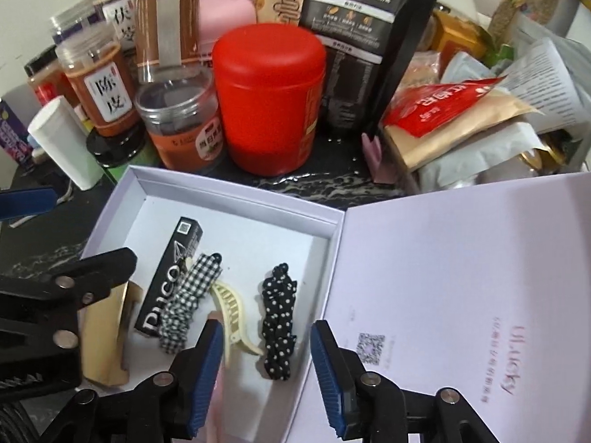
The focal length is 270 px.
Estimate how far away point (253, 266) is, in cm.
26.4
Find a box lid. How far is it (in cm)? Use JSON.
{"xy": [472, 263], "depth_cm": 12.3}
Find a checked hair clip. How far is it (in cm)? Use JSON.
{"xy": [189, 302], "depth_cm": 22.0}
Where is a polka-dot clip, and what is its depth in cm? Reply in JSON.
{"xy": [280, 324], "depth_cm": 22.2}
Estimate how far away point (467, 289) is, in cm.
12.0
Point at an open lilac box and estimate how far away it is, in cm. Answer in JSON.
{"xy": [236, 194], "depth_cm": 24.7}
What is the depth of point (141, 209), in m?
0.288
